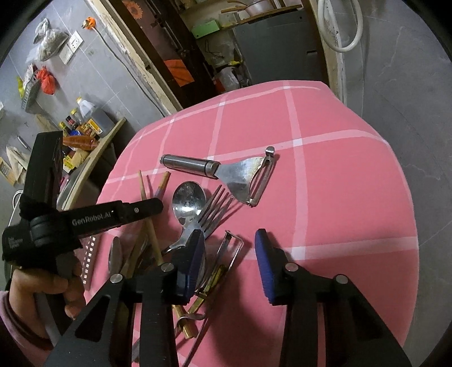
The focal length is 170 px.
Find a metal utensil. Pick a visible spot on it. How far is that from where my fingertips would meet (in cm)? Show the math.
Where the fingertips would meet: pixel (228, 238), depth ≈ 12.9 cm
Metal utensil: pixel (189, 198), depth ≈ 16.2 cm
Forward = object depth - fingertip depth = 16.2 - 12.9 = 3.3 cm
Right of the fingertips ≈ -3.7 cm
Down from the fingertips ≈ -2.9 cm
Distance = √(forward² + right² + down²) = √(3.3² + (-3.7)² + (-2.9)²) = 5.7 cm
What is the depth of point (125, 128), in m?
0.725
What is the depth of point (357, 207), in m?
0.093
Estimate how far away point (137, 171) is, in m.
0.269
